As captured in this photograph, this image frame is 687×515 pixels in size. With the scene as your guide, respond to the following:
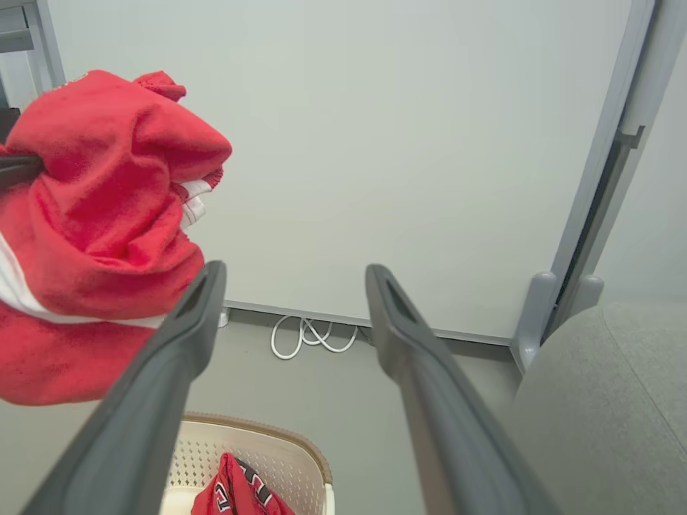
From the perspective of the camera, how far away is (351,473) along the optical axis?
0.56 meters

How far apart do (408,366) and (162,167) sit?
0.13 metres

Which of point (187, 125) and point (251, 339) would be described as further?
point (251, 339)

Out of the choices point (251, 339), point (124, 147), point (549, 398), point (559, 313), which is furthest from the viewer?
point (251, 339)

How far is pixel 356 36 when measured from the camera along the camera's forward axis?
54.0 cm

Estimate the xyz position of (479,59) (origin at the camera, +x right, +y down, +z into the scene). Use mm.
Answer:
(200, -295, 539)

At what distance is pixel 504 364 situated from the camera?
0.81 meters

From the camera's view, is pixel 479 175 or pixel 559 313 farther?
pixel 559 313

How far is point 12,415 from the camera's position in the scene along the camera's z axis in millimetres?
579

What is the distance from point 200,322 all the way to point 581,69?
2.144 ft

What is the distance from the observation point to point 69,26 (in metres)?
0.57

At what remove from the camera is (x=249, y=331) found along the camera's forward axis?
848 mm

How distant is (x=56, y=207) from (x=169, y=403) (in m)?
0.11

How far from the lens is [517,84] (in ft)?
1.80

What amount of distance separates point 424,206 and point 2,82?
1975 millimetres

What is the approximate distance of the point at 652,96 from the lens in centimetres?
53.7

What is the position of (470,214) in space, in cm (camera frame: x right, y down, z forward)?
(22.3, -7.6, 65.2)
